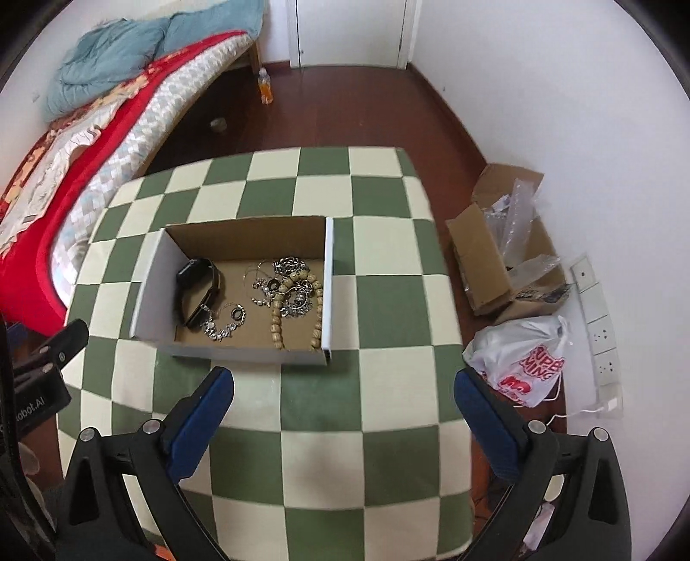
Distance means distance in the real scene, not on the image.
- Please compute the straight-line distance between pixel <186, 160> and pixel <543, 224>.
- 60.6 inches
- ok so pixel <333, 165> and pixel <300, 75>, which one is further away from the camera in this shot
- Pixel <300, 75>
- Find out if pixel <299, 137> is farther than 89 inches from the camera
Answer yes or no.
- No
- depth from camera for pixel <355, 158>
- 14.6 inches
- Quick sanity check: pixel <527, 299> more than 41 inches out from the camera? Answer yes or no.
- No
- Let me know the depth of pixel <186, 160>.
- 40.5 inches
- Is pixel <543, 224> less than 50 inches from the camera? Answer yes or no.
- Yes
